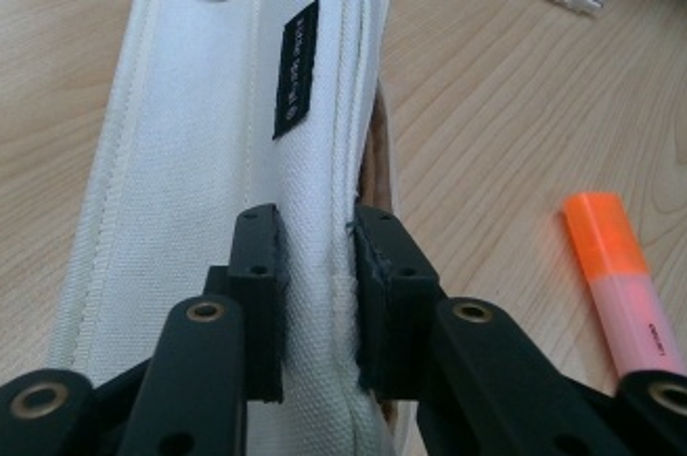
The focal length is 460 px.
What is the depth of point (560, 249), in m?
0.206
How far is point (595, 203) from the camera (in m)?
0.202
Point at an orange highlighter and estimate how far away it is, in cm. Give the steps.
Position in the image: (637, 329)
Endpoints: (593, 297), (650, 277)
Size in pixels = sqrt((650 - 593)^2 + (297 - 277)^2) = 60 px
True size ≈ 2.4 cm
Depth = focal length * true size / size in pixels = 460 * 2.4 / 60 = 18.4 cm
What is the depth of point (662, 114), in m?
0.262
